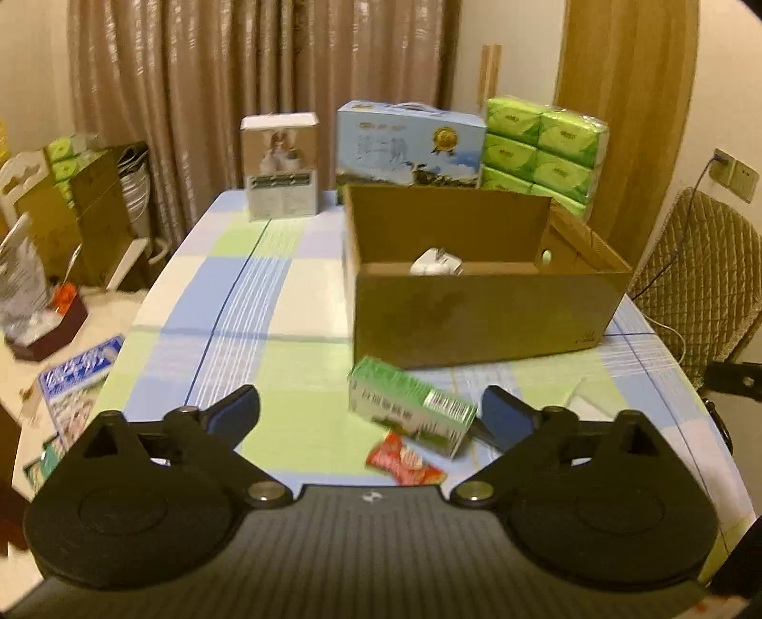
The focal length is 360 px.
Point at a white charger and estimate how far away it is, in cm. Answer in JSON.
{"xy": [435, 262], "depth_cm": 50.2}
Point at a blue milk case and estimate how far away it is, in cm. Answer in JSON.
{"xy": [410, 143], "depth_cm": 60.3}
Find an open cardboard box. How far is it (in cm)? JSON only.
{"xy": [481, 314], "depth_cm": 34.5}
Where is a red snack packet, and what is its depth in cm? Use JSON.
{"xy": [405, 461], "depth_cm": 28.7}
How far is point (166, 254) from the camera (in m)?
1.512
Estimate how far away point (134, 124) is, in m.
1.233
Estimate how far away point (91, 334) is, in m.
0.733
